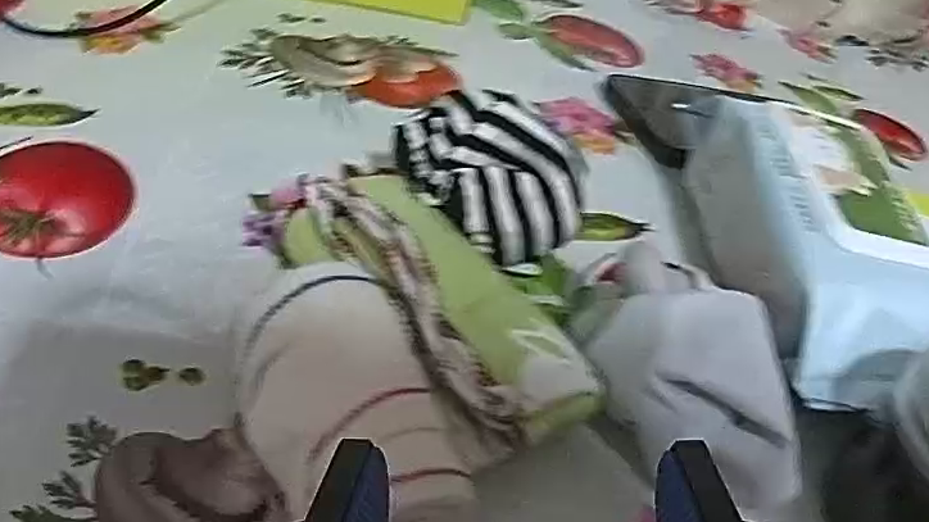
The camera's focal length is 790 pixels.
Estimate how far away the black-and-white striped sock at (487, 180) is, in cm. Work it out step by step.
Actual size ≈ 4.6 cm
Opposite edges: (450, 219), (545, 121)
Size in the image = √((545 - 450)² + (219 - 121)²) = 136 px
Distance = focal length × actual size / size in the image = 790 × 4.6 / 136 = 26.7 cm
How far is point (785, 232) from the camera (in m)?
0.279
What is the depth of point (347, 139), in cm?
33.6
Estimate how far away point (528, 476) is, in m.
0.234
